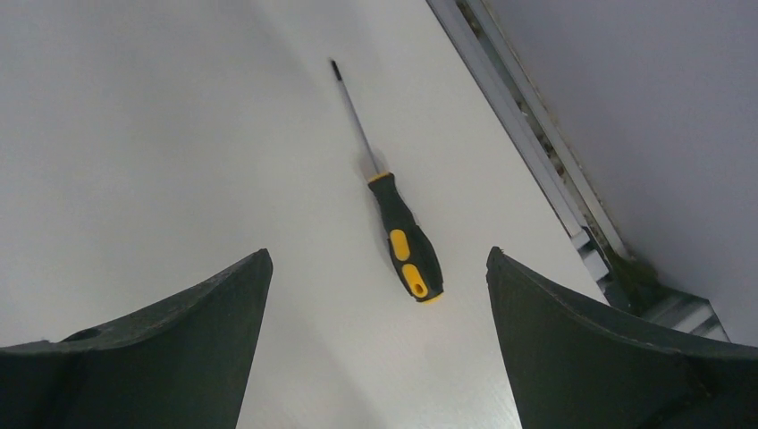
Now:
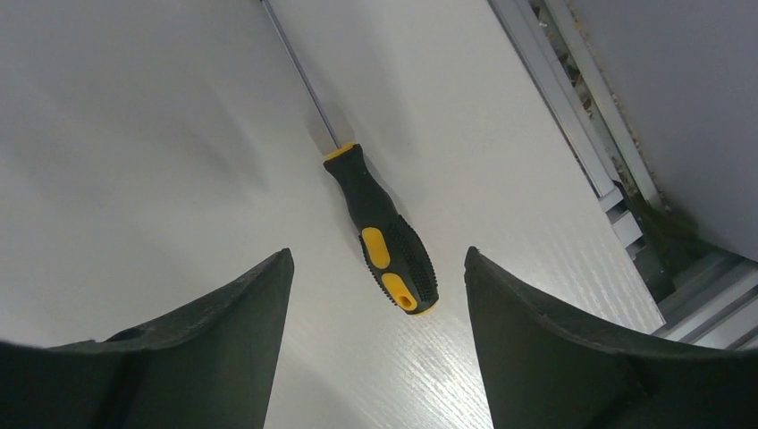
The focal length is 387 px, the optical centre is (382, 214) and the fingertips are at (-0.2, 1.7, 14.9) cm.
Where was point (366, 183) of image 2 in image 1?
[396, 199]
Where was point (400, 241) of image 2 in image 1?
[418, 242]
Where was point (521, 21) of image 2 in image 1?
[508, 111]
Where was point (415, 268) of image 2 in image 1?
[427, 263]
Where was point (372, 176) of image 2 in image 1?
[400, 195]
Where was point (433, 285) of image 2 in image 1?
[440, 281]
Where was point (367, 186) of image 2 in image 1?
[396, 201]
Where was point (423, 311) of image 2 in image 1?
[430, 299]
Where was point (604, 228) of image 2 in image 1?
[577, 261]
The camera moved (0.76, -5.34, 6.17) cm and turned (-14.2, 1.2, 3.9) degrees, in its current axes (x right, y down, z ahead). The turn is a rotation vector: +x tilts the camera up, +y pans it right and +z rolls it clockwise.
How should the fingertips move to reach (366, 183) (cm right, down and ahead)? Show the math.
Match in image 1: (396, 199)
Lens distortion: small
Without the rotation = (396, 199) rotated by (14.2, -1.2, -3.9) degrees = (384, 99)
Parallax in y = 99 - 183 = -84 px
Pixels from centre = 99 - 214 = -115 px
Depth = (focal length * move down - pixels from centre * move ahead) / parallax = (387 * (-5.34) - (-115) * 6.17) / (-84) = (-2066.58 - (-709.55)) / (-84) = -1357.03 / (-84) = 16.2 cm
Right of the camera = (x - centre x) * depth / focal length = (366 - 382) * 16.2 / 387 = -0.7 cm
Down from the camera = (y - centre y) * depth / focal length = (183 - 214) * 16.2 / 387 = -1.3 cm
Offset = (right, down, depth) - fingertips = (-0.7, -1.3, 16.2) - (-0.2, 1.7, 14.9) = (-0.5, -3.0, 1.3) cm
If I closed now, would that point be between the fingertips? no
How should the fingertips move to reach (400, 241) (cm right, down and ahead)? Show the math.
Match in image 1: (418, 242)
Lens distortion: small
Without the rotation = (418, 242) rotated by (14.2, -1.2, -3.9) degrees = (409, 143)
Parallax in y = 143 - 241 = -98 px
Pixels from centre = 143 - 214 = -71 px
Depth = (focal length * move down - pixels from centre * move ahead) / parallax = (387 * (-5.34) - (-71) * 6.17) / (-98) = (-2066.58 - (-438.07)) / (-98) = -1628.51 / (-98) = 16.6 cm
Right of the camera = (x - centre x) * depth / focal length = (400 - 382) * 16.6 / 387 = 0.8 cm
Down from the camera = (y - centre y) * depth / focal length = (241 - 214) * 16.6 / 387 = 1.2 cm
Offset = (right, down, depth) - fingertips = (0.8, 1.2, 16.6) - (-0.2, 1.7, 14.9) = (1.0, -0.5, 1.7) cm
If I closed now, would that point be between the fingertips? maybe
